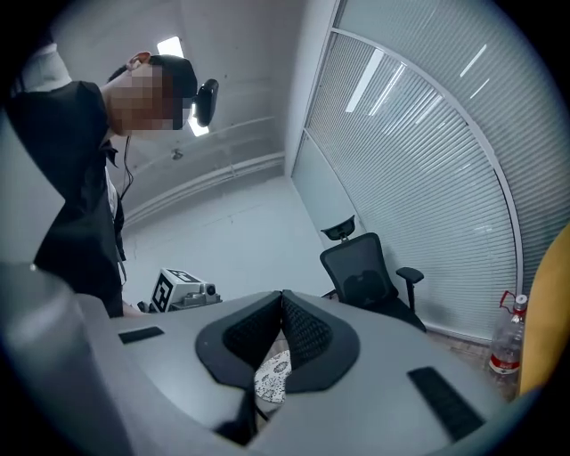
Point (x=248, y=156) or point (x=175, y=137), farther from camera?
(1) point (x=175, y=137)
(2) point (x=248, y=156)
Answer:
(2)
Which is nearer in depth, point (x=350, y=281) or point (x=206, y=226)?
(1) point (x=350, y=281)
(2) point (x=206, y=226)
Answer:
(1)
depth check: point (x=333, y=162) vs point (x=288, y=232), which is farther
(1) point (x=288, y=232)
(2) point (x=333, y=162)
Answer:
(1)
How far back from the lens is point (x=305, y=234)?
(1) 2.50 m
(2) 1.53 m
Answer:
(1)
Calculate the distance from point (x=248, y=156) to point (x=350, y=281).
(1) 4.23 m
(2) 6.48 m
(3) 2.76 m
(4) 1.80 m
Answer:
(3)
